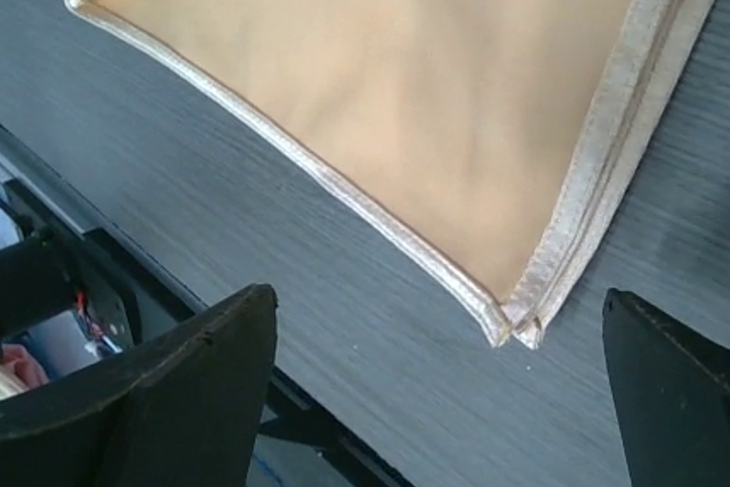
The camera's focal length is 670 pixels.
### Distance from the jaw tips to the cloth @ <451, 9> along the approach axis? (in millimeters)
Around 71 mm.

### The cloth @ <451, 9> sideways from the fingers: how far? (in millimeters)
3 mm right.

